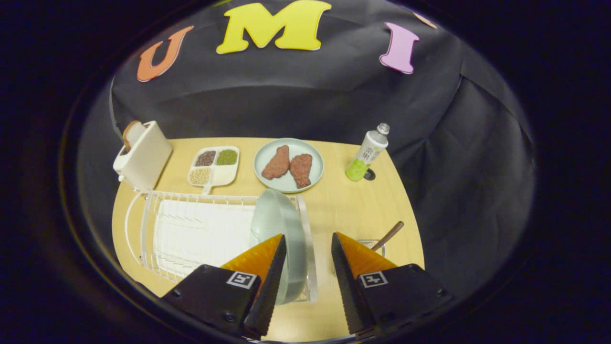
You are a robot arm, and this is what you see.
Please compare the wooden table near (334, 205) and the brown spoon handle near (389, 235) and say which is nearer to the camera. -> the brown spoon handle
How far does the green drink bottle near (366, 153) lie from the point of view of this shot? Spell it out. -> thirty-seven centimetres
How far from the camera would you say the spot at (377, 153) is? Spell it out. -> thirty-six centimetres
